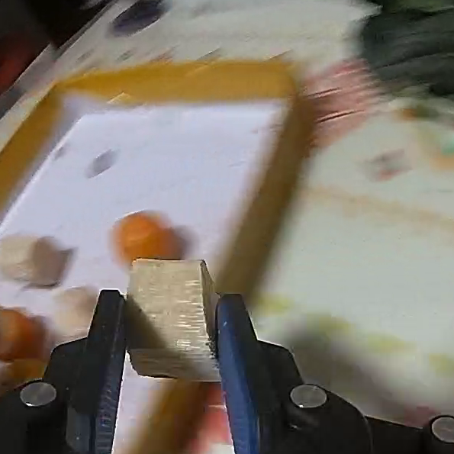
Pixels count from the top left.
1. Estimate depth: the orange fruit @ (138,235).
Around 248 mm
